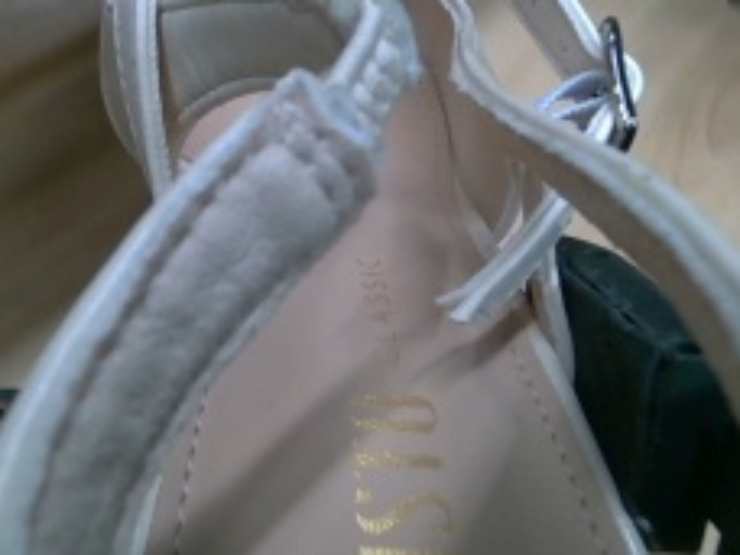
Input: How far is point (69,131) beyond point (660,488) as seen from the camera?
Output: 143 millimeters
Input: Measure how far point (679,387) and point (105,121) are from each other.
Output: 200 millimeters
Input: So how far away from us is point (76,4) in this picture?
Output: 238 millimeters
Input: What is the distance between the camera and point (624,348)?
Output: 77 millimeters
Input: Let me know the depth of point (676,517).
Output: 75 millimeters
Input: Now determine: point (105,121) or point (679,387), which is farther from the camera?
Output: point (105,121)
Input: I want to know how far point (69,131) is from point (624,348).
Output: 195 millimeters
